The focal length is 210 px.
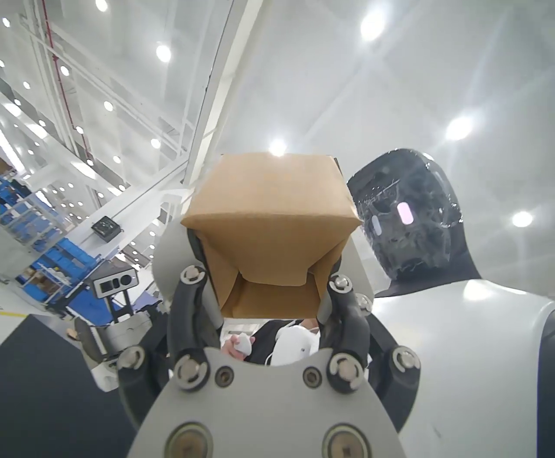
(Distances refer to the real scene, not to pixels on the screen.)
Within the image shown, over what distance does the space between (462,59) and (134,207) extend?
7.24 meters

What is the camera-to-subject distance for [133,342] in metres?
0.28

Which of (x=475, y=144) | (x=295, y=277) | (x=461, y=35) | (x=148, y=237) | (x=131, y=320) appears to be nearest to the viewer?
(x=295, y=277)

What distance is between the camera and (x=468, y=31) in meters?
2.25

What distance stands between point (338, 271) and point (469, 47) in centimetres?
419.4

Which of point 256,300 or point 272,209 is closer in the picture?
point 272,209

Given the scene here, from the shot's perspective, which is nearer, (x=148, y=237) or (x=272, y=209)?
(x=272, y=209)

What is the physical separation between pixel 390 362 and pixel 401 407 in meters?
0.01

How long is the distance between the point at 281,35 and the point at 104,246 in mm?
6297

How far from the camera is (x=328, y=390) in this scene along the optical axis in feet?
0.19

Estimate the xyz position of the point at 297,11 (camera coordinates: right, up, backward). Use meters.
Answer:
(0.469, 3.903, -3.404)

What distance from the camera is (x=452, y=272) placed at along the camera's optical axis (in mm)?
287

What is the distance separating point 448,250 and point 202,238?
35.0 centimetres

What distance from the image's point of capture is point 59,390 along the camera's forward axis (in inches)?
27.56

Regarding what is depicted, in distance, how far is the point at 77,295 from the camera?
4959 mm

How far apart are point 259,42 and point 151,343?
5365 millimetres

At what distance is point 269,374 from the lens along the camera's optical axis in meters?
0.06

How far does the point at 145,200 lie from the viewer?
5654mm

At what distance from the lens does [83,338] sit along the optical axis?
0.22 metres

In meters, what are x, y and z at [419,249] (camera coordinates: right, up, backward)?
(0.222, -0.026, -0.302)

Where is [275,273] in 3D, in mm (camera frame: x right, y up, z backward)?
(3, -26, -128)

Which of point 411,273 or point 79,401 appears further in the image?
point 79,401

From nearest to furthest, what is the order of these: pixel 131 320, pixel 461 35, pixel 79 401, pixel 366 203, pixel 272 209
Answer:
pixel 272 209 < pixel 131 320 < pixel 366 203 < pixel 79 401 < pixel 461 35
